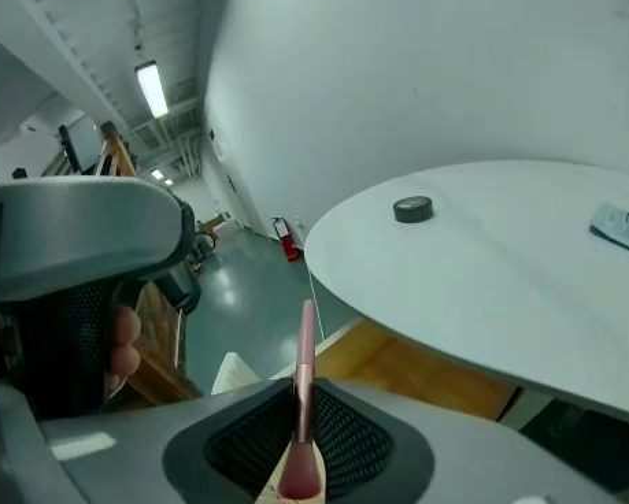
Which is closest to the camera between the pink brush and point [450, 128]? the pink brush
